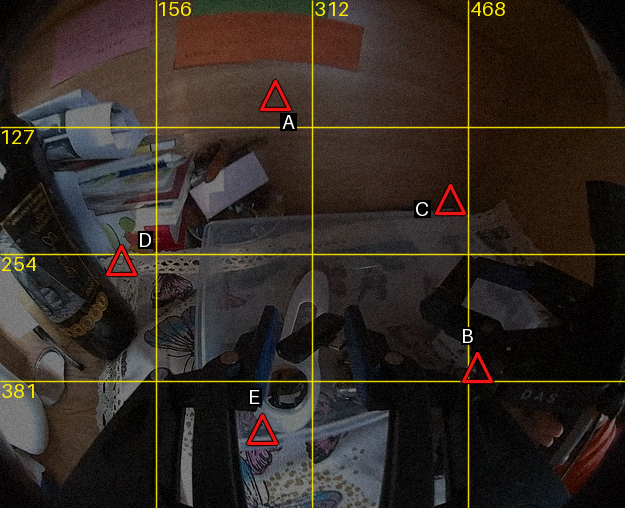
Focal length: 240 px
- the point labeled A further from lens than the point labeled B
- Yep
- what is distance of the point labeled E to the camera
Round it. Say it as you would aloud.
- Thirteen centimetres
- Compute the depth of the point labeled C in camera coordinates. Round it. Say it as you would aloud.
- Forty-one centimetres
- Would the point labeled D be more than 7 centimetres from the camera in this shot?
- Yep
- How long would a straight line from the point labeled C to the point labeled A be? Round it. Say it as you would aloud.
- Thirty-seven centimetres
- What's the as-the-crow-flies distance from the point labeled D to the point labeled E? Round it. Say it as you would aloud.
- Eighteen centimetres
